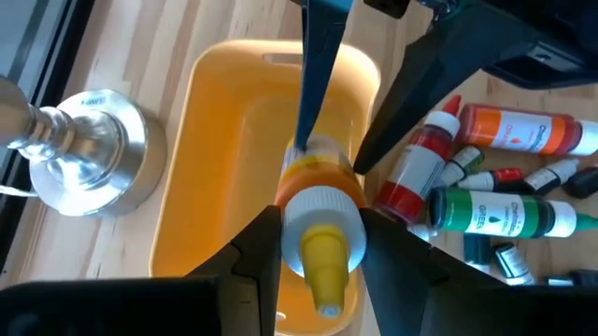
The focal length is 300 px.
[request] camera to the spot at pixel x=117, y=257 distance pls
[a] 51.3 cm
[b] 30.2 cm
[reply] b
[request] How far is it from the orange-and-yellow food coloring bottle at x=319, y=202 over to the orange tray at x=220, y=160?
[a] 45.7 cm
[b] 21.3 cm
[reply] b
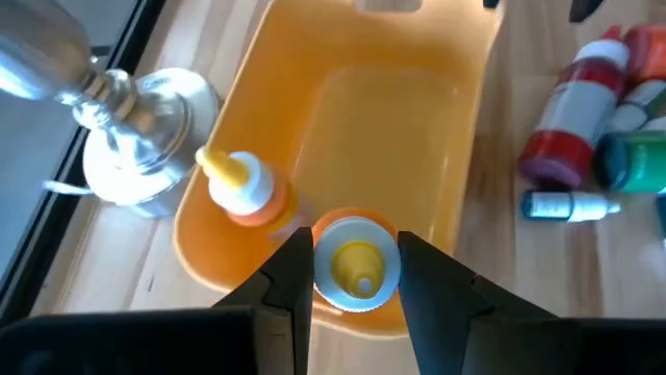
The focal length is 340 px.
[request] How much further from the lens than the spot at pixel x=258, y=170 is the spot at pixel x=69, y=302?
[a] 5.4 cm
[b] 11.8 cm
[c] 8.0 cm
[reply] b
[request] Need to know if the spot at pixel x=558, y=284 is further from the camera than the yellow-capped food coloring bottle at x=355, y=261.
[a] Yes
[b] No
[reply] a
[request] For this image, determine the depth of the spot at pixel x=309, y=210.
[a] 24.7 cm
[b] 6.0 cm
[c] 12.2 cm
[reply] a
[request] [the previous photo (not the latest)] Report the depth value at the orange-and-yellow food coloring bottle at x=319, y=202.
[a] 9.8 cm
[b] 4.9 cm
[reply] a
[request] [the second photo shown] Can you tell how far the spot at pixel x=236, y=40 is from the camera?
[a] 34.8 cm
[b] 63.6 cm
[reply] a
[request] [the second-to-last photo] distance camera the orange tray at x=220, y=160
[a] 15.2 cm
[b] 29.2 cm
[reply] b
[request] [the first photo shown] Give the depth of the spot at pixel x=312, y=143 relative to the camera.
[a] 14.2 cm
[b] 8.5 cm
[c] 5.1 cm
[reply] a
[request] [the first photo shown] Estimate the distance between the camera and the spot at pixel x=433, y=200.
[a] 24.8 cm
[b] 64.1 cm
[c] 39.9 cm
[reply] a
